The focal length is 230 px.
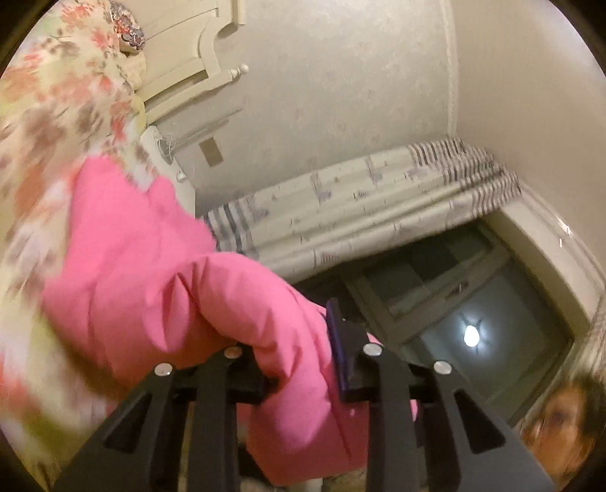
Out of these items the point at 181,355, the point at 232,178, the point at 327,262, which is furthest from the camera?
the point at 232,178

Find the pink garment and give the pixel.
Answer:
[158, 280]

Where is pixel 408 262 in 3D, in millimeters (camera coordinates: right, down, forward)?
(681, 78, 1398)

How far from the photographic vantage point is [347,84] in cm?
116.8

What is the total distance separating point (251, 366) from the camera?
8.0cm

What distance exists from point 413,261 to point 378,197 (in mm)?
511

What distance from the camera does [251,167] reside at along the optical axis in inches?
53.81

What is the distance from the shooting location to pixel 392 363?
0.239 feet

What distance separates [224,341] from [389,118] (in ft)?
5.886

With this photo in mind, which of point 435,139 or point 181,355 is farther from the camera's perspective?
point 435,139

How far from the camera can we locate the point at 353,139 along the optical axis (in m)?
1.478

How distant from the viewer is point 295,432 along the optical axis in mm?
67

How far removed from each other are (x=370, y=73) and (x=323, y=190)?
0.874m

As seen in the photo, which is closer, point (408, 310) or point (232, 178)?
point (408, 310)

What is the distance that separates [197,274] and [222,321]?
26 mm

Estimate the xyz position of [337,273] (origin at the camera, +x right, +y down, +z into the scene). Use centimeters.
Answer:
(21.8, 14.8, 146.3)

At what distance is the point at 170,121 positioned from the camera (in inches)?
37.72

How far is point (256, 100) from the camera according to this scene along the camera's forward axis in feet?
3.553
